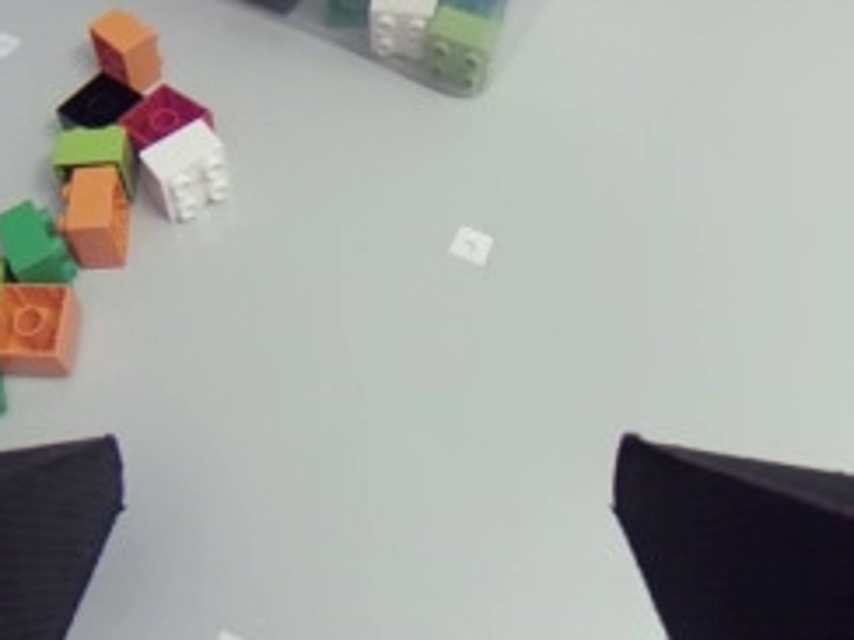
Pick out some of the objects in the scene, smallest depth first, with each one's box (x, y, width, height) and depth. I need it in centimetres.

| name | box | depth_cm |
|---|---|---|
| orange toy block | [56, 164, 74, 105] | 30.7 |
| white toy block | [140, 119, 91, 105] | 32.5 |
| green toy block | [52, 126, 84, 73] | 32.7 |
| red toy block | [122, 84, 92, 66] | 35.1 |
| green toy block | [427, 7, 73, 87] | 35.9 |
| orange toy block | [91, 10, 70, 81] | 36.0 |

